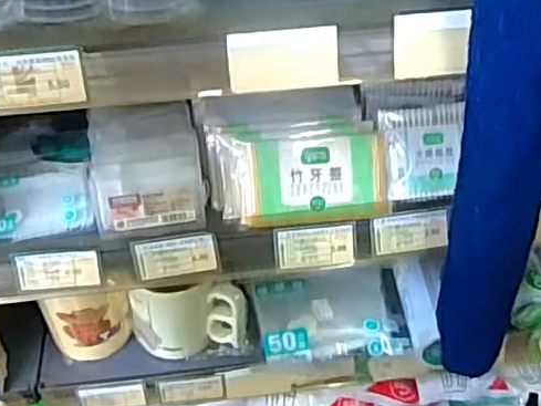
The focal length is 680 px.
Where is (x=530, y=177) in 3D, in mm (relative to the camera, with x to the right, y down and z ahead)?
(163, -16, 423)

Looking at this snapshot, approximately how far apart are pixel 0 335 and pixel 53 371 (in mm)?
58

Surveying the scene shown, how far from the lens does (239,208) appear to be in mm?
528

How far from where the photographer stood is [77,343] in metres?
0.637

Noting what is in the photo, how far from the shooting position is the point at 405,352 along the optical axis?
24.77 inches

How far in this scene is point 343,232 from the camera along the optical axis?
20.70 inches

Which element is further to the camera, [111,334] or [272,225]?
[111,334]

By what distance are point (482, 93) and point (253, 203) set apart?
7.73 inches

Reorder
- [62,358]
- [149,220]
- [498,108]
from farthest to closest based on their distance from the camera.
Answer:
[62,358], [149,220], [498,108]

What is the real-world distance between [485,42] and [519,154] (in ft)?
0.249

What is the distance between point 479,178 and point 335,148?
0.122 m

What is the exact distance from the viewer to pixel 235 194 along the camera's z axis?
527mm

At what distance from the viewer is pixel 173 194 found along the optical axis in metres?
0.497

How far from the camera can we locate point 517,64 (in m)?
0.371

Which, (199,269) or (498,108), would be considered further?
(199,269)

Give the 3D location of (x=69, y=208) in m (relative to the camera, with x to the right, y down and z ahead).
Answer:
(-0.157, 0.004, 0.537)

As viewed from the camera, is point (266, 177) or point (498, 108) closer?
point (498, 108)

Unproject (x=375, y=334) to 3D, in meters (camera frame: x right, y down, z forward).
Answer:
(0.096, 0.121, 0.624)

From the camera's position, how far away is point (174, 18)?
0.405 meters

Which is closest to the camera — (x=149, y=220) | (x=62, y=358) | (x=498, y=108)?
(x=498, y=108)

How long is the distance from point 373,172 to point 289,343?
195mm

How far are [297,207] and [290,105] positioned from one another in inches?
3.24

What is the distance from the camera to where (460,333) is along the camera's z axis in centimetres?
53.8
